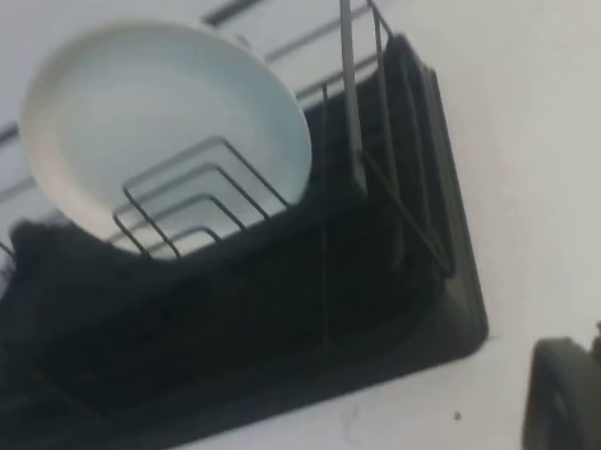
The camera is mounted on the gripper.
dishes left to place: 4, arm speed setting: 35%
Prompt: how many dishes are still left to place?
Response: 4 dishes

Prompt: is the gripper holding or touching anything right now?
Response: It doesn't appear to be holding or touching anything.

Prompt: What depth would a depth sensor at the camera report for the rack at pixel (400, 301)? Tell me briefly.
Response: Estimated at 15.5 inches.

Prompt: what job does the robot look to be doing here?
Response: It looks like it's loading or unloading a dish rack.

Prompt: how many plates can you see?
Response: one

